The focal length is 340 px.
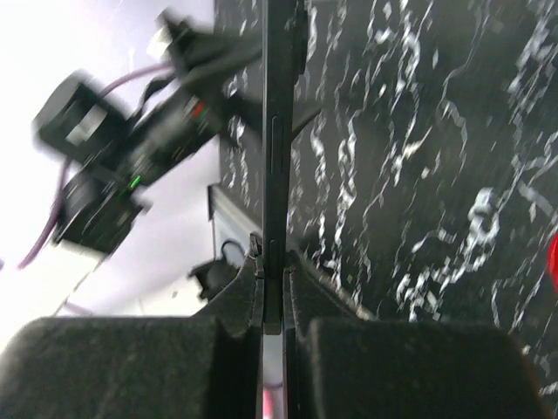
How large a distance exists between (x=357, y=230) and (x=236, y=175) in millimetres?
329

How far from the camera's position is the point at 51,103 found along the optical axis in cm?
28.7

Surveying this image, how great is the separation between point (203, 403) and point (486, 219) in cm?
29.2

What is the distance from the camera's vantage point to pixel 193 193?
0.796 metres

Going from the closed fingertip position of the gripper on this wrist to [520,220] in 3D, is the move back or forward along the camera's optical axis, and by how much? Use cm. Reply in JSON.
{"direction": "forward", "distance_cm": 10.1}

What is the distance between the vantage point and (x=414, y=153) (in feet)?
1.031

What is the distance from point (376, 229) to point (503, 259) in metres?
0.133

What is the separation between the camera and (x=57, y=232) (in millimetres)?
332

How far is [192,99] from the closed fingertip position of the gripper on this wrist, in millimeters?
178

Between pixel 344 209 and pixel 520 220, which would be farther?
pixel 344 209

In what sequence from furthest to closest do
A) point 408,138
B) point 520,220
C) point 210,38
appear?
point 408,138 → point 210,38 → point 520,220

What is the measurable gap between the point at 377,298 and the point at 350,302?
0.172 feet

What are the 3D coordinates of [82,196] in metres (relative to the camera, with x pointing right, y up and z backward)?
(-0.190, 0.016, -0.328)

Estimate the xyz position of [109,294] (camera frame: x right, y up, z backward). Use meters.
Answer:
(-0.394, -0.189, -0.787)

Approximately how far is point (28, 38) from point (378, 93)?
0.542 meters

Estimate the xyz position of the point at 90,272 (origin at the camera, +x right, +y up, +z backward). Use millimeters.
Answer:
(-204, -64, -365)

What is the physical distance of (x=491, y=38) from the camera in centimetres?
23.9

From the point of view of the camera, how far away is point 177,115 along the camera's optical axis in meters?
0.299

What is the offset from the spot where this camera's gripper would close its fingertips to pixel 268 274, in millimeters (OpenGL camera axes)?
(-2, -1, 32)

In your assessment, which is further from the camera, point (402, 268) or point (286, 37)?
point (402, 268)

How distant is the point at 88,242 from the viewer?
342 millimetres

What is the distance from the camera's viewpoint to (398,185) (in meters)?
0.339

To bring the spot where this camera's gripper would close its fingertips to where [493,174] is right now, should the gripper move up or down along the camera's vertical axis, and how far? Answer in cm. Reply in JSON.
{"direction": "up", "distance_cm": 4.9}

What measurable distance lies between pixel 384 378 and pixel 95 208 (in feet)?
1.145

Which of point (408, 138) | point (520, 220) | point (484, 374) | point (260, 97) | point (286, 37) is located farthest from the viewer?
point (260, 97)

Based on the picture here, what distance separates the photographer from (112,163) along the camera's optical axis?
1.062 feet

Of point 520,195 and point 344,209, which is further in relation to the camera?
point 344,209
